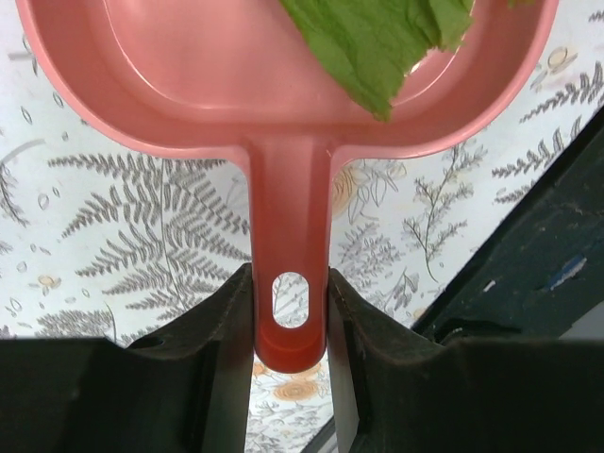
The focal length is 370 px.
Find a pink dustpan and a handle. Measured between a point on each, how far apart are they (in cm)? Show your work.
Pink dustpan: pixel (192, 79), depth ≈ 13.4 cm
Handle: pixel (290, 169), depth ≈ 11.6 cm
Difference across the image ≈ 5.1 cm
Depth difference = 13.4 − 11.6 = 1.8 cm
Distance = √(difference across the image² + depth difference²) = √(5.1² + 1.8²) = 5.4 cm
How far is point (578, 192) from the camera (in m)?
0.207
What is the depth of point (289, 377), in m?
0.309
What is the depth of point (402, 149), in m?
0.108
